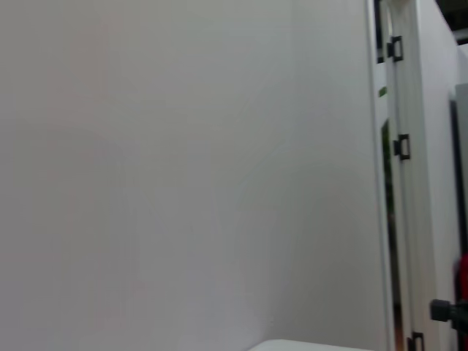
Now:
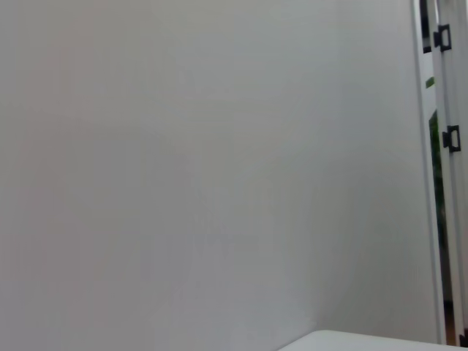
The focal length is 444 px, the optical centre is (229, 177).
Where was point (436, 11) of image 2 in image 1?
[390, 23]
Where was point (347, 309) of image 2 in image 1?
[299, 316]
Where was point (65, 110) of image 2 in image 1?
out of view
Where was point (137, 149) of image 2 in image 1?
[79, 152]
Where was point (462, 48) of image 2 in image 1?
[413, 59]
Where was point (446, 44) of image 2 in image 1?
[398, 55]
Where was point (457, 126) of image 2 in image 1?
[407, 135]
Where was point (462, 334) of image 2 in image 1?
[410, 337]
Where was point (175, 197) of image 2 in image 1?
[122, 203]
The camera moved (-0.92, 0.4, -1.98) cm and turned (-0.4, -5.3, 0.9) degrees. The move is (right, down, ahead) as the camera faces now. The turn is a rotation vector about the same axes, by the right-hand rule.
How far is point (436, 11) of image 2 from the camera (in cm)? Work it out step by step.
Same point in image 1: (390, 23)
Lens distortion: small
With the camera's turn undone = (390, 23) rotated by (0.4, 5.3, -0.9) degrees = (436, 10)
Disparity in y = 10 − 11 = -1 px, too small to triangulate
Depth ≈ 218.9 cm
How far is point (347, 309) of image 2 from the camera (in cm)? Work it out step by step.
Same point in image 1: (299, 316)
Lens distortion: small
With the camera's turn undone = (299, 316) rotated by (0.4, 5.3, -0.9) degrees = (344, 314)
Disparity in y = 314 − 309 = 5 px, too small to triangulate
Depth ≈ 89.8 cm
